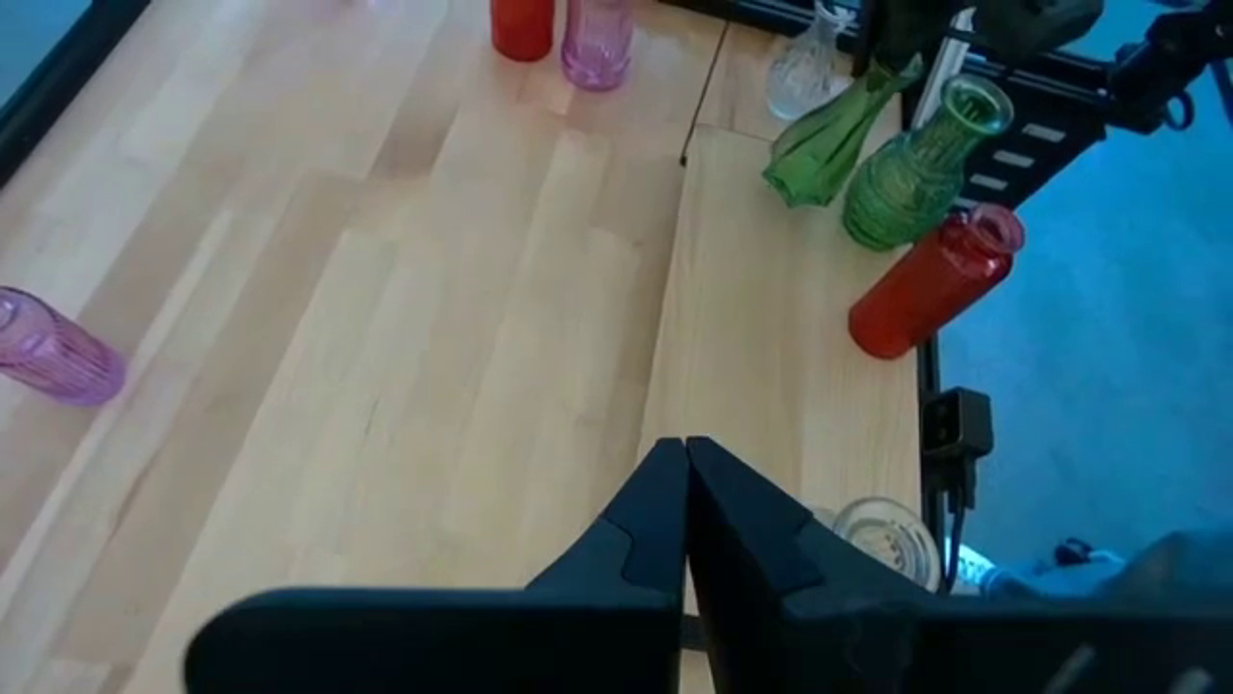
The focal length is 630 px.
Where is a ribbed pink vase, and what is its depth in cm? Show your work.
Pixel: (52, 355)
Edge pixels: (36, 387), (70, 320)
Span in the image = √((70 - 36)² + (387 - 320)²) = 75 px
True span ≈ 4.6 cm
Distance from the camera = focal length · true span / span in the image = 630 · 4.6 / 75 = 38.6 cm
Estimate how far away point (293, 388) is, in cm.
43.5
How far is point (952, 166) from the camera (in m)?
0.428
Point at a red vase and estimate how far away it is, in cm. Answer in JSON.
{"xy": [956, 263], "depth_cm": 37.5}
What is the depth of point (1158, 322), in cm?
168.7
